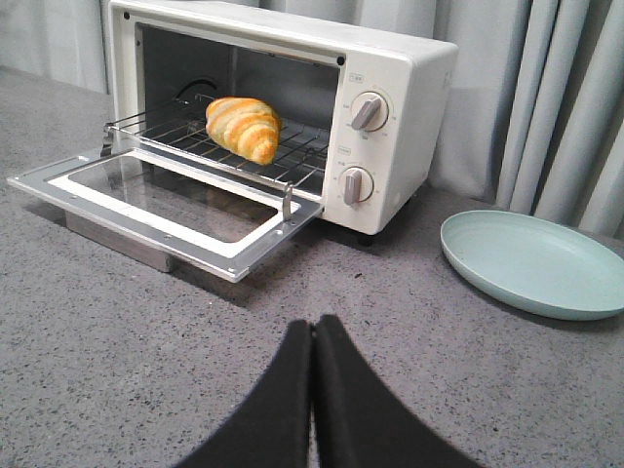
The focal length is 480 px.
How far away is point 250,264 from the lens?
0.406 metres

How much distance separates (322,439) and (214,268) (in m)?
0.325

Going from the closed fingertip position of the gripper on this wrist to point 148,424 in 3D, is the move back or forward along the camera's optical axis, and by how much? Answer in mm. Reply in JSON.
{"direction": "forward", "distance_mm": 177}

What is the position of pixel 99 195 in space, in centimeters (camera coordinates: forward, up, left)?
(48.4, 2.9, 21.7)

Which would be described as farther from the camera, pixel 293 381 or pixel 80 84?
pixel 80 84

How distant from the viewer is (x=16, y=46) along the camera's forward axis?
3.217 ft

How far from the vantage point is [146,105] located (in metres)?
0.603

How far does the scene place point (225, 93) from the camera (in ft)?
2.359

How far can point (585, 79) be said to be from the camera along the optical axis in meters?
0.626

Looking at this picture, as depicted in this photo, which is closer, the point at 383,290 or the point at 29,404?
the point at 29,404

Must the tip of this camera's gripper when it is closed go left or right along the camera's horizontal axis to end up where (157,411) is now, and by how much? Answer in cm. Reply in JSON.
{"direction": "left", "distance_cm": 10.1}

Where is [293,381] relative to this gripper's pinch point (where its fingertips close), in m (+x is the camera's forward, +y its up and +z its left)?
(-0.034, 0.004, 0.004)

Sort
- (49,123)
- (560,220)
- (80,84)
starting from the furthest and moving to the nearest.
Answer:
(80,84) → (49,123) → (560,220)

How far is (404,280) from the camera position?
1.567 feet

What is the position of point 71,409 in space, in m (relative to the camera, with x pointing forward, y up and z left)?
(0.297, -0.114, 0.151)

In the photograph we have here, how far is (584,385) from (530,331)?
6.4cm

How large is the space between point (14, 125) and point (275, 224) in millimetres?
507

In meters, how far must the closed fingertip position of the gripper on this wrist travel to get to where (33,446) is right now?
0.243

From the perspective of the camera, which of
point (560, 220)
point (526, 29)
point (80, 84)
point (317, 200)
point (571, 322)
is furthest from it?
point (80, 84)

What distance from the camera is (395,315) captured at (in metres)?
0.425

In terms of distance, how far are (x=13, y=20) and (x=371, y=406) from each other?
3.798ft

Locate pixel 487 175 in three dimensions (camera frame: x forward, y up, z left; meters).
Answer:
(0.705, 0.071, -0.253)

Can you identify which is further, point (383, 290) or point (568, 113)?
point (568, 113)

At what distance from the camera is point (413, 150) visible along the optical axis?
524mm

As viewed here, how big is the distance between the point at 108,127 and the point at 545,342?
511mm

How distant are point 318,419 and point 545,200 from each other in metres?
0.685

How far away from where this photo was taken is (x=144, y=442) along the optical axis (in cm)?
28.4
